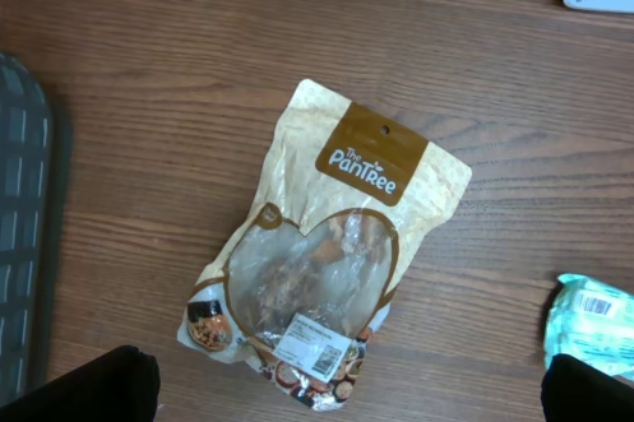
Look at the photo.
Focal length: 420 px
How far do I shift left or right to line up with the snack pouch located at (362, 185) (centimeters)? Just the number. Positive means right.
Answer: +1.3
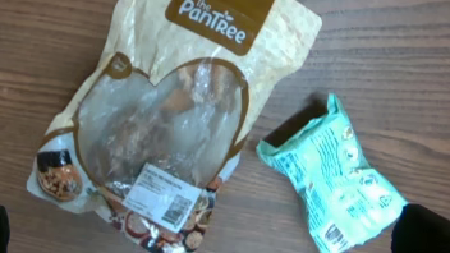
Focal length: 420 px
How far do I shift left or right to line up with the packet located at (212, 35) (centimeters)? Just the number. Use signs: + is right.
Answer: +1.3
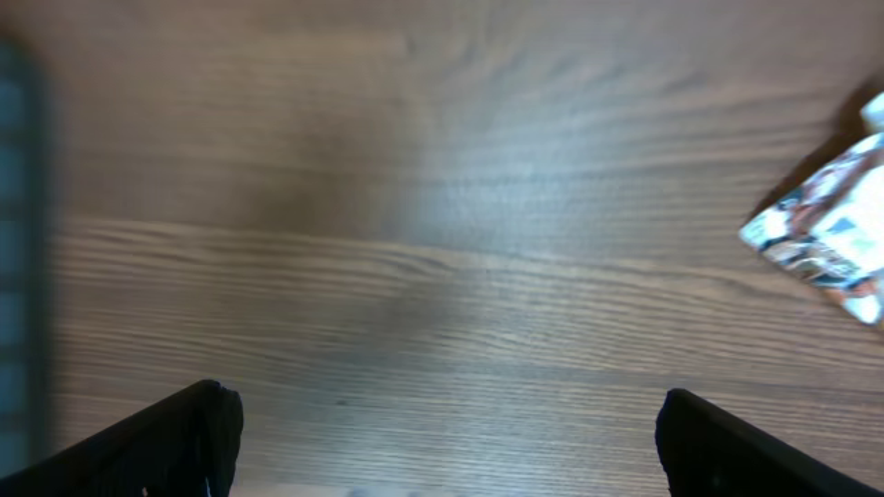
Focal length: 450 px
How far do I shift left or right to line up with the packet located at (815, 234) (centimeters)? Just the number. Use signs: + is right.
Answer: +22.5
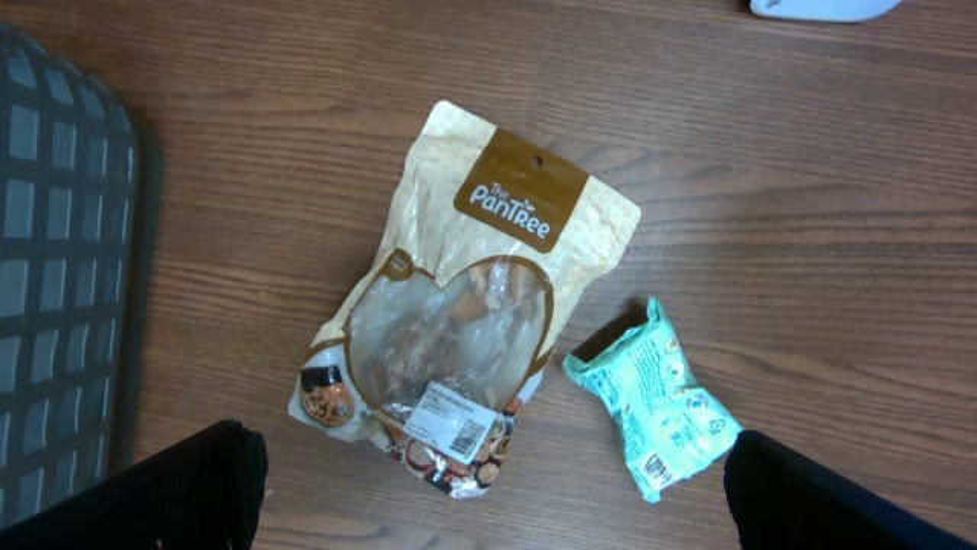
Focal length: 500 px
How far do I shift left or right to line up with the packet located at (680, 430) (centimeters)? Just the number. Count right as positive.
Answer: +12.0
